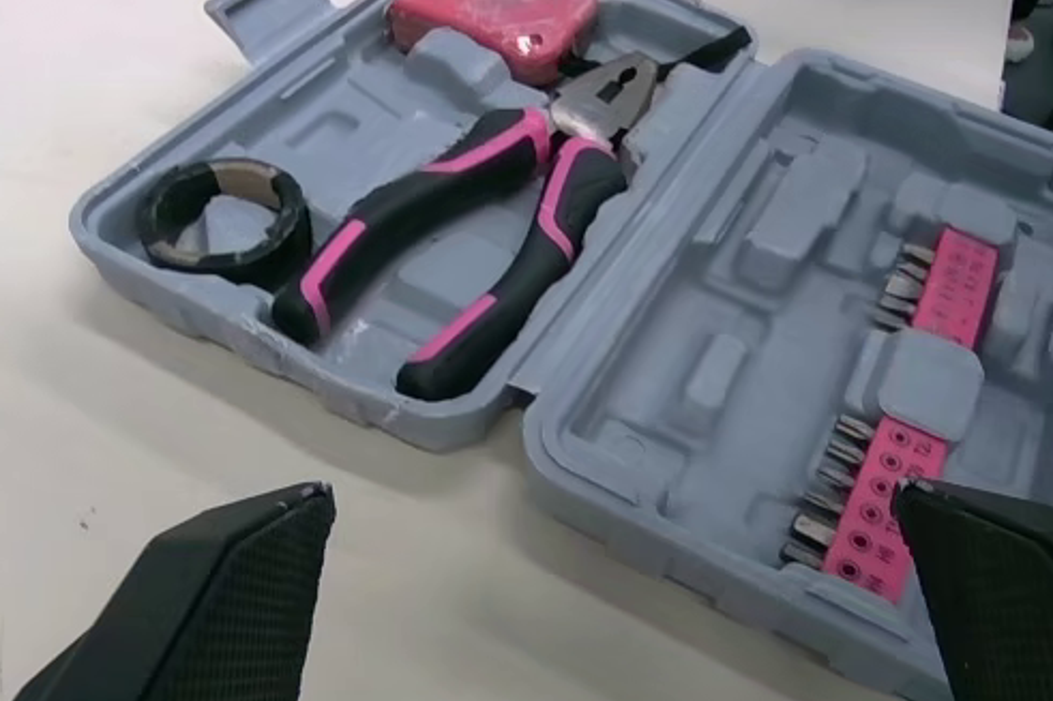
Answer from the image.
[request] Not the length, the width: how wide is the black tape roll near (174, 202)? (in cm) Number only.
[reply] 4.3
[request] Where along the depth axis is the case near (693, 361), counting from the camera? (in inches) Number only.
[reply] 7.9
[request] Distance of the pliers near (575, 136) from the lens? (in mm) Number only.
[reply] 242
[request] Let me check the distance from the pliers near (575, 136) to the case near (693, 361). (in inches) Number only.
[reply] 3.3
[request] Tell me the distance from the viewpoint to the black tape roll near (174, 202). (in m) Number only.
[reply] 0.215
